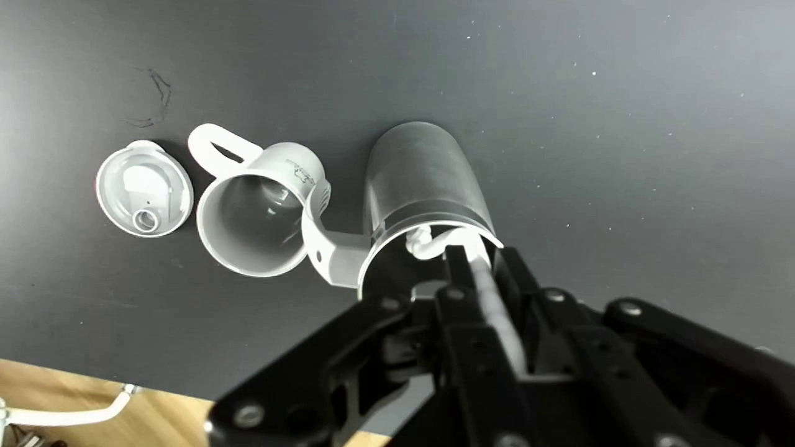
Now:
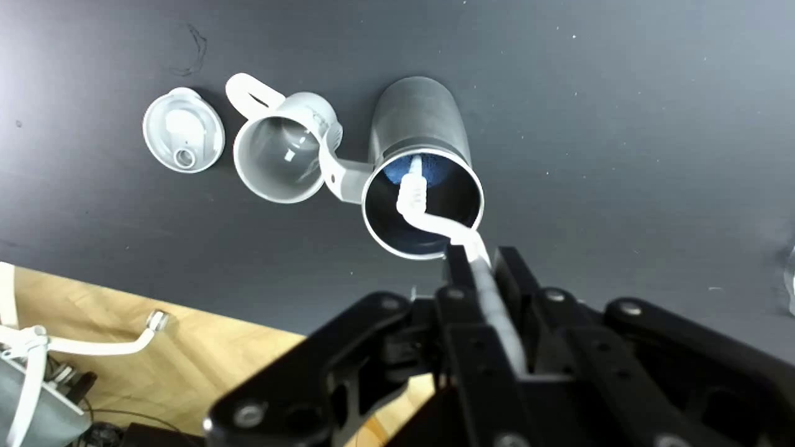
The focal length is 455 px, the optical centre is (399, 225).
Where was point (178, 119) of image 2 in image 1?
[138, 176]
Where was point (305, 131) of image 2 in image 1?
[287, 190]
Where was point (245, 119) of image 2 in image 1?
[212, 178]
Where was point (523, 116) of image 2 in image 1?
[538, 163]
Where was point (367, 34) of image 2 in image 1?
[358, 75]
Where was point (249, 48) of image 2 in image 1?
[221, 94]
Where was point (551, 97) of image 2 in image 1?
[569, 141]
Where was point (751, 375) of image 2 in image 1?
on the gripper
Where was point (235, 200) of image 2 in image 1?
[206, 266]
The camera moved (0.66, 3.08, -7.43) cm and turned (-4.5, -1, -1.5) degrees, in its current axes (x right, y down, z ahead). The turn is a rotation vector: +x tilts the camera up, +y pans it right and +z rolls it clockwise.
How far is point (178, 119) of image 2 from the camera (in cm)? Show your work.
Match in image 1: (138, 176)
Lens distortion: small
With the camera's turn undone = (138, 176) rotated by (4.5, 1, 1.5) degrees = (147, 133)
Disparity in x = 147 - 178 = -31 px
Pixels from centre = 147 - 399 = -252 px
Depth = (focal length * move right - pixels from centre * move ahead) / disparity = (455 * 0.66 - (-252) * (-7.43)) / (-31) = (300.3 - 1872.36) / (-31) = -1572.06 / (-31) = 50.7 cm
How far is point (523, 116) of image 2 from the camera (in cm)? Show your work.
Match in image 1: (538, 163)
Lens distortion: small
With the camera's turn undone = (538, 163) rotated by (4.5, 1, 1.5) degrees = (551, 130)
Disparity in x = 551 - 523 = 28 px
Pixels from centre = 551 - 399 = 152 px
Depth = (focal length * move right - pixels from centre * move ahead) / disparity = (455 * 0.66 - 152 * (-7.43)) / 28 = (300.3 - (-1129.36)) / 28 = 1429.66 / 28 = 51.1 cm
